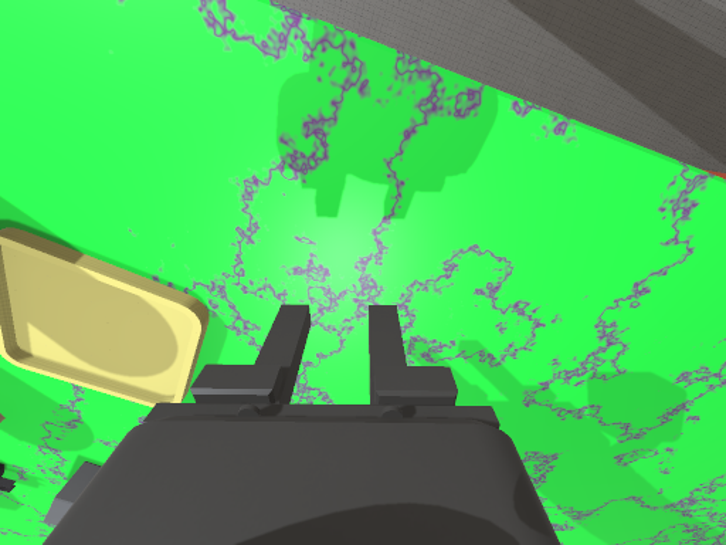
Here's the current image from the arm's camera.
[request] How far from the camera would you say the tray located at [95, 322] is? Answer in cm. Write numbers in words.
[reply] nineteen centimetres
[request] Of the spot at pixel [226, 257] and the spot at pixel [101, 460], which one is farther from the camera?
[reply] the spot at pixel [101, 460]
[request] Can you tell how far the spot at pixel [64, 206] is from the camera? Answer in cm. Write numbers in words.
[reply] sixteen centimetres
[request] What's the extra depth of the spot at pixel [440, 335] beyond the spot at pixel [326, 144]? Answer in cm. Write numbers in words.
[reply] six centimetres
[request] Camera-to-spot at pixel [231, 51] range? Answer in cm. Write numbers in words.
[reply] twelve centimetres
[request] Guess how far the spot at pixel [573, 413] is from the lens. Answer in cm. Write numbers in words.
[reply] twenty-three centimetres
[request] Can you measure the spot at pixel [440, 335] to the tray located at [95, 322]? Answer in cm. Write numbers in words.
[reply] twenty-four centimetres
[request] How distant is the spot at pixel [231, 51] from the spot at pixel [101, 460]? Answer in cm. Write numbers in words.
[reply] forty centimetres
